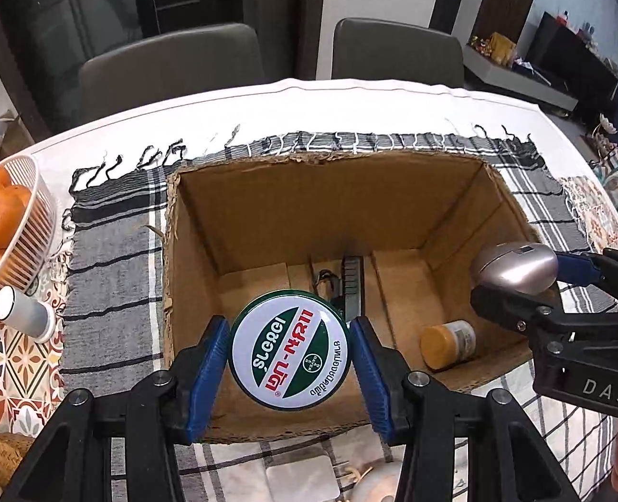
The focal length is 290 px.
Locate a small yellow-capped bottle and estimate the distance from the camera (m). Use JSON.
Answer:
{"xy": [447, 345], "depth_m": 0.226}

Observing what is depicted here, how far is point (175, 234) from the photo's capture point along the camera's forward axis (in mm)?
141

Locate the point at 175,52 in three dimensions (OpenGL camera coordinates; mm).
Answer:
(-233, 359, -401)

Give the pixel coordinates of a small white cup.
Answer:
(22,311)

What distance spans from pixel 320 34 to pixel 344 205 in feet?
4.242

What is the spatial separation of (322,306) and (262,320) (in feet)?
0.075

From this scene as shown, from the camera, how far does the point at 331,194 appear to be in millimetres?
202

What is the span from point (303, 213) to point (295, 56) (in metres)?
1.478

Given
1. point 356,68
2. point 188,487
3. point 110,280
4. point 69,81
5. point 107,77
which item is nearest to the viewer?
point 188,487

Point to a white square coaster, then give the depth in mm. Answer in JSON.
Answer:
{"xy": [302, 481], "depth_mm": 182}

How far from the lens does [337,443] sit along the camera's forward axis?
0.722 feet

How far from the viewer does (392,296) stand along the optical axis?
11.10 inches

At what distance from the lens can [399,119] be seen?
0.455 metres

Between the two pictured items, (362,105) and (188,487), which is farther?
(362,105)

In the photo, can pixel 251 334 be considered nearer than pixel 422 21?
Yes

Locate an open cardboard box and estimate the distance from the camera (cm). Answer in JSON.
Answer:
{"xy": [330, 206], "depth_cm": 21.4}

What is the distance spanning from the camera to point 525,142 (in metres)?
0.486

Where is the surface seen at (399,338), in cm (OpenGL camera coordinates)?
(8.8, -8.4, -26.4)

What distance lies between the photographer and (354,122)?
1.416ft

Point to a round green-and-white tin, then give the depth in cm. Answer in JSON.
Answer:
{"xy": [289, 349], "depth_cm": 10.4}

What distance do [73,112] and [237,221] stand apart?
5.412 feet

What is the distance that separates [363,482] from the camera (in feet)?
0.612
